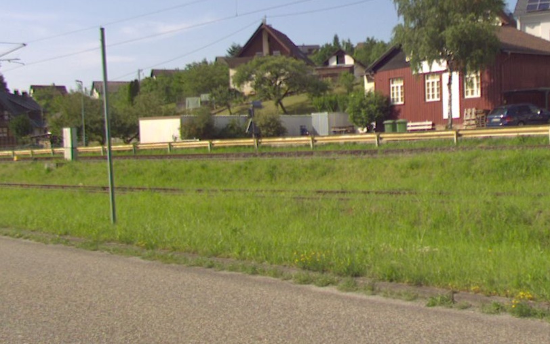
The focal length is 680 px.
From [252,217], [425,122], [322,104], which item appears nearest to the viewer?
[252,217]

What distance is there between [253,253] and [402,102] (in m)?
41.0

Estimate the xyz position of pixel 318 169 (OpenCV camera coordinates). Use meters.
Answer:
(1.41, -0.07, 21.31)

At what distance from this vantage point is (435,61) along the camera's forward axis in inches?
1525

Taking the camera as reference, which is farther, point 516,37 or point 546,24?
point 546,24

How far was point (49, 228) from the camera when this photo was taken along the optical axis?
14.1 m

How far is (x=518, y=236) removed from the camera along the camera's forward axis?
8870mm

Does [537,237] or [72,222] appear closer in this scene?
[537,237]

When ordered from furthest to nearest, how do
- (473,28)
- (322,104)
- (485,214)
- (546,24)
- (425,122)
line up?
(322,104) > (546,24) > (425,122) > (473,28) > (485,214)

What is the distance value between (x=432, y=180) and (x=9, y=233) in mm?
9843

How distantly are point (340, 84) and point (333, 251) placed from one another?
65214mm

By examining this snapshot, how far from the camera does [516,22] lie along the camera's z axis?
56529mm

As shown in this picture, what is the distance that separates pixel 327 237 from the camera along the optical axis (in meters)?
10.5

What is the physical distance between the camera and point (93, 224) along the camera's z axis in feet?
45.1

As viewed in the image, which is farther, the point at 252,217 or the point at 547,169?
the point at 547,169

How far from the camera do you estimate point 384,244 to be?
9253 mm

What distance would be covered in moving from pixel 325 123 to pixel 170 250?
51294mm

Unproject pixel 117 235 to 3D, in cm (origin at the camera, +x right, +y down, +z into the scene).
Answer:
(-267, 106, 1205)

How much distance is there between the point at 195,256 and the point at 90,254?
2.48 m

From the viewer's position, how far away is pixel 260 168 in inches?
922

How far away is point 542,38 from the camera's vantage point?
182 ft

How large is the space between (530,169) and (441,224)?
5962 mm

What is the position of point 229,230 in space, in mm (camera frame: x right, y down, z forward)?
(-769, 996, 12062)
